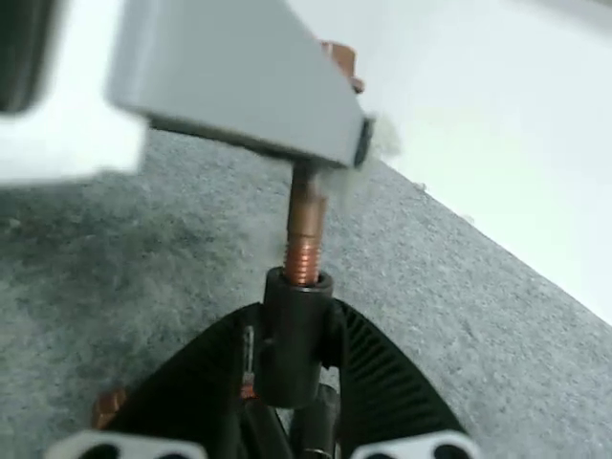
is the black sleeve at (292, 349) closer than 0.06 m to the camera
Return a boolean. False
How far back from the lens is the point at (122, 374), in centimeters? 18.5 cm.
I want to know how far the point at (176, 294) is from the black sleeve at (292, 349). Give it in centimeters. 13.3 cm.
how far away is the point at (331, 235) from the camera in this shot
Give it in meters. 0.333 m.
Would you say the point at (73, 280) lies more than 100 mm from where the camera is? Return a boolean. True
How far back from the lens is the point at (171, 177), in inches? 12.3 in.
